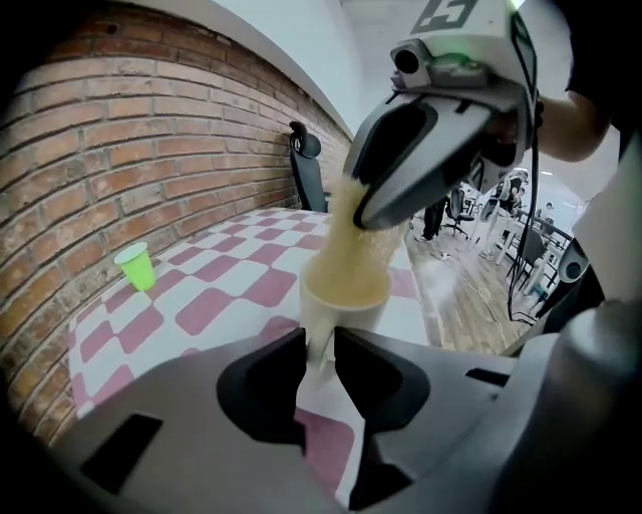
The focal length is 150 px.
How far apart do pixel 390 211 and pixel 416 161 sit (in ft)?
0.10

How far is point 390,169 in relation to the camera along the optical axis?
0.08m

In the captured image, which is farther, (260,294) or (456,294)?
(456,294)

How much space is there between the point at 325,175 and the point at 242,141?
1.10 metres

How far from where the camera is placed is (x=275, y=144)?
654mm

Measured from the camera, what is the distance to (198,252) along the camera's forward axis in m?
0.32

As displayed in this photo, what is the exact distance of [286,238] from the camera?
0.41 meters

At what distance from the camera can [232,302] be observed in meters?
0.21

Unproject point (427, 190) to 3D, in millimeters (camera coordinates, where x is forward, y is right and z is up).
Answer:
(72, 60, 37)

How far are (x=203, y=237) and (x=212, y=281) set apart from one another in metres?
0.25

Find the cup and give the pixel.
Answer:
[344,305]

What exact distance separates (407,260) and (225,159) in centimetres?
65.8

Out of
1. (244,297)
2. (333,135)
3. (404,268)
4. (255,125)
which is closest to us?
(244,297)

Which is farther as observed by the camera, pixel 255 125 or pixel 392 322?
pixel 255 125

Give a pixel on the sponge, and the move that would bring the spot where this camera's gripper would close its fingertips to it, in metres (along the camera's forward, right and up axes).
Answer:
(354, 238), offset (-0.007, 0.015, 0.065)

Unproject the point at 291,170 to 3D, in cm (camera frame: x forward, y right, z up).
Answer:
(85.1, -18.2, 52.0)

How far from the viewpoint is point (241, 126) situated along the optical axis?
443mm

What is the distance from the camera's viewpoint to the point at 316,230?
46.3 centimetres

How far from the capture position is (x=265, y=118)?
53.5 centimetres
